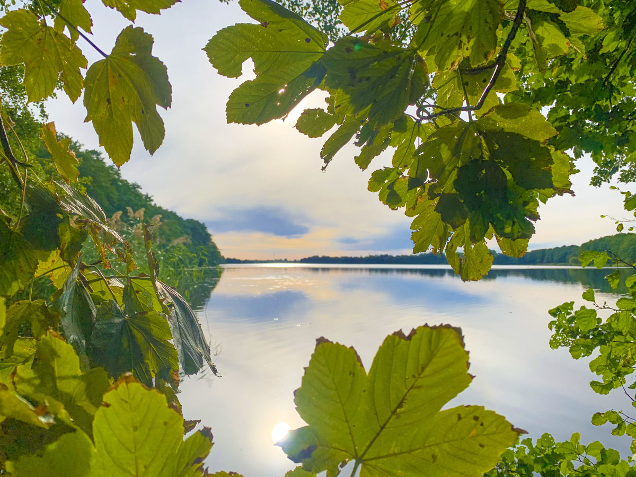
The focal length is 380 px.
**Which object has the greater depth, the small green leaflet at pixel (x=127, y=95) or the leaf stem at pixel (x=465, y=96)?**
small green leaflet

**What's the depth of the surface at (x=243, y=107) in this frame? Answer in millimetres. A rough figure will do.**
338

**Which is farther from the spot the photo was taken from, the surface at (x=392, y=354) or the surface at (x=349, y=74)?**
surface at (x=349, y=74)

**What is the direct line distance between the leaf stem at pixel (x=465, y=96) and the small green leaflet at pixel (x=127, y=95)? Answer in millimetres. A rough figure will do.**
362

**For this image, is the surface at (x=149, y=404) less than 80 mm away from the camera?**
No

